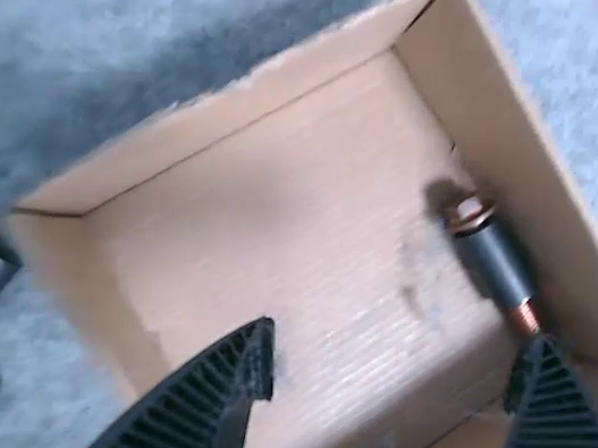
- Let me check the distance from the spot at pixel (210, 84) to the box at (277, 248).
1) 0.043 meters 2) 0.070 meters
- 2)
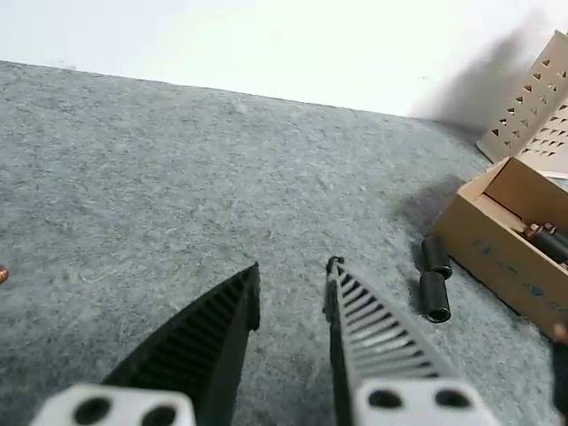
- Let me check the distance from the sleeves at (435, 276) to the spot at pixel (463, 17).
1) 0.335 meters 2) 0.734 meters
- 1)
